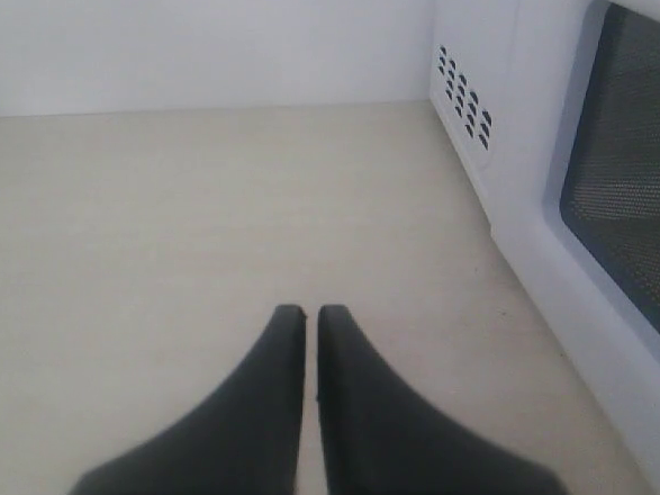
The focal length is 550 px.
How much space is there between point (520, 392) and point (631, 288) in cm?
8.5

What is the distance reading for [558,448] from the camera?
302 mm

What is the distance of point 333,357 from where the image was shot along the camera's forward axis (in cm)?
9.0

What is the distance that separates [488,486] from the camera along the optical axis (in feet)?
0.170

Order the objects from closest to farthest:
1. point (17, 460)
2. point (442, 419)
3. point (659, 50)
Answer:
point (442, 419), point (659, 50), point (17, 460)

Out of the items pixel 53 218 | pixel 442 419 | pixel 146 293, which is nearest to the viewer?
pixel 442 419

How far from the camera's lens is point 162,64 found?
61.6 cm

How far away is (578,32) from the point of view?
287 mm

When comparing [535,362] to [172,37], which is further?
[172,37]

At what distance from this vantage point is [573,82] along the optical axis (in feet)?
0.991

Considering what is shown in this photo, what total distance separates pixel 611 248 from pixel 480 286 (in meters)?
0.108

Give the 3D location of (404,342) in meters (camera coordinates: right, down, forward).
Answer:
(0.047, 0.060, 0.359)

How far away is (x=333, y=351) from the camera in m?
0.092

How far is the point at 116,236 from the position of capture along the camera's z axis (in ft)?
1.492

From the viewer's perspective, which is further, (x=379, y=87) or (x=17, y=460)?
(x=379, y=87)

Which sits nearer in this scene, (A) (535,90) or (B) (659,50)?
(B) (659,50)

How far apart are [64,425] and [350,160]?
0.346 meters

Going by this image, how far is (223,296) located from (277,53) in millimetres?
333

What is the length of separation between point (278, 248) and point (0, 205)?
0.867 ft

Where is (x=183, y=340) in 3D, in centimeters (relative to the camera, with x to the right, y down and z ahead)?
(-9.5, 6.0, 36.3)

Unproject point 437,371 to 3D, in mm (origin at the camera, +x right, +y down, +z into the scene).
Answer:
(65, 75, 341)

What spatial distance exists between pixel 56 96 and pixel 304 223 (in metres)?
0.376

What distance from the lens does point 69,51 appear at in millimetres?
601
